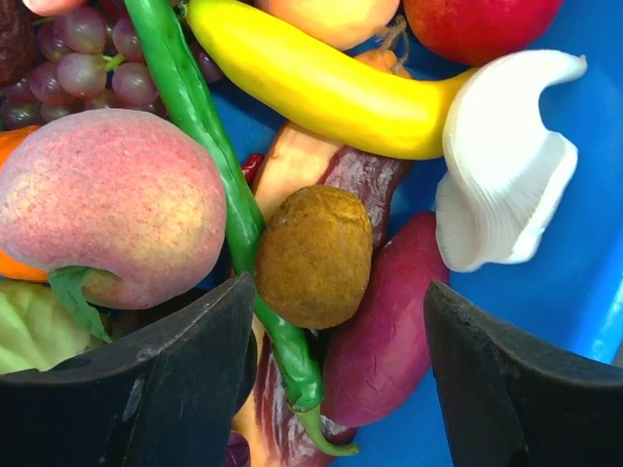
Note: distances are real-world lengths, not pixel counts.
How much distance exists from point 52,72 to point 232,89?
79 millimetres

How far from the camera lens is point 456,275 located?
19.3 centimetres

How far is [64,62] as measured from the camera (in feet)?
0.582

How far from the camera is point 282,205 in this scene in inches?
6.78

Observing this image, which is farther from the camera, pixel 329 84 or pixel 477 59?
pixel 477 59

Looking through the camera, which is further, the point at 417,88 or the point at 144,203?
the point at 417,88

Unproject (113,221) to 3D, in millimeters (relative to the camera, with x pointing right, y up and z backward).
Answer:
(-56, 3, -124)

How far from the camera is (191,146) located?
0.485 feet

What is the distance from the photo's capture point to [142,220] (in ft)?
0.416

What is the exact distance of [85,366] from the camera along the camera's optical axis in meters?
0.077

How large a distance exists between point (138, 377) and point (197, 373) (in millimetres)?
28

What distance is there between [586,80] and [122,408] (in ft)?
0.622

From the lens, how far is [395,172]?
0.215 m

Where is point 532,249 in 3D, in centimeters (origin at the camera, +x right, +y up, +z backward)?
(8.0, -0.6, -14.6)

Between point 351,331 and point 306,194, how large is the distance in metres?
0.063

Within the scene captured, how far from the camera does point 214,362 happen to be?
111 mm

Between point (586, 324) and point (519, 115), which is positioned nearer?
point (586, 324)

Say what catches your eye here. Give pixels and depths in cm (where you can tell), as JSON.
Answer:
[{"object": "white mushroom", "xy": [506, 165], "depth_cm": 15.7}, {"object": "brown fruit", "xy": [314, 255], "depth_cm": 16.1}, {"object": "green chili", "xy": [229, 185]}]
